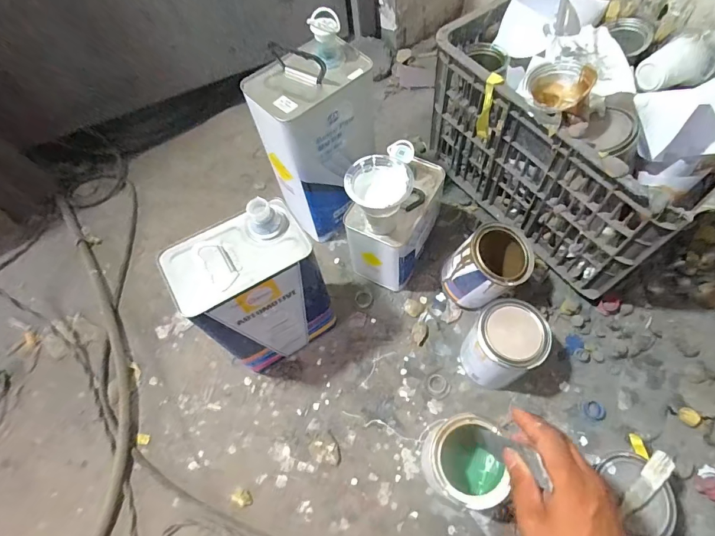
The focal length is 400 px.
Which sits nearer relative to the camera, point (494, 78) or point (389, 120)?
point (494, 78)

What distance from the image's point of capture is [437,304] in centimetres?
72.9

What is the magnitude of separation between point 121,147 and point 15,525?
0.751 meters

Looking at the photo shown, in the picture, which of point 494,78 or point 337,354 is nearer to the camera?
point 494,78

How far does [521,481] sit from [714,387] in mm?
555

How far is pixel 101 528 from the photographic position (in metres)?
0.607

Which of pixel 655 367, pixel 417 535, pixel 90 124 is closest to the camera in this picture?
pixel 417 535

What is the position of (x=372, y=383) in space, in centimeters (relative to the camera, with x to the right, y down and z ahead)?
(2.8, 19.2, 66.8)

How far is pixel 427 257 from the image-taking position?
784 mm

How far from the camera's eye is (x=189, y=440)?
660 millimetres

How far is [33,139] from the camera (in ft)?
2.900

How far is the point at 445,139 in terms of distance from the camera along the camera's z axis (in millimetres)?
788

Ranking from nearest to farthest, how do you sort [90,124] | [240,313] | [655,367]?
[240,313] < [655,367] < [90,124]

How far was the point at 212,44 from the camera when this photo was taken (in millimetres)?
899

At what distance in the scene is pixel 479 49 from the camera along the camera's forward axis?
2.262ft

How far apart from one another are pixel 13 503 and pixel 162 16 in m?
0.866

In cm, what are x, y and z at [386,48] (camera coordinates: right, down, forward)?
(7.9, -56.8, 103.9)

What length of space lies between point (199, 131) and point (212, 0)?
30.4 cm

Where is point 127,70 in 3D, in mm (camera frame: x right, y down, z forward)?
(-488, -425, 928)

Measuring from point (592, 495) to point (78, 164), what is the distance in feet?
3.614

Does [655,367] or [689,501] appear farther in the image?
[655,367]

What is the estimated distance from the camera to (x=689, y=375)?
2.027 feet

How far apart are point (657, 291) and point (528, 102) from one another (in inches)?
17.16
